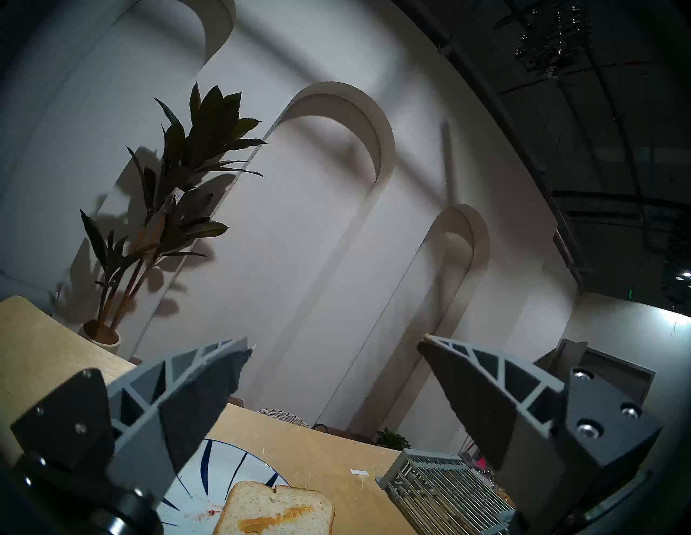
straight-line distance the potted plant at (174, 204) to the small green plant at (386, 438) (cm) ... 214.7
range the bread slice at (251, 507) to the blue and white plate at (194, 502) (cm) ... 6.1
